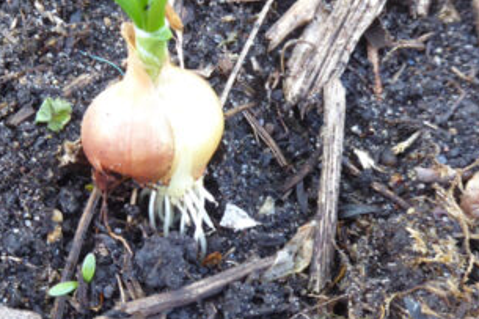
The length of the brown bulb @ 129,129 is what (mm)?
26 millimetres
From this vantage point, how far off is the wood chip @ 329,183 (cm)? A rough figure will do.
15 centimetres
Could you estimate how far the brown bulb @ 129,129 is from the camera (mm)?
128 millimetres
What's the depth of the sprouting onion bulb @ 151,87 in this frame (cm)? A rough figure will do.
13 centimetres
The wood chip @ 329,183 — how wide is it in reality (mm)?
5 millimetres
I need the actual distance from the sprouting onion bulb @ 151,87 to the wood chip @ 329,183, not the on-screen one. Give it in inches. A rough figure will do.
2 inches
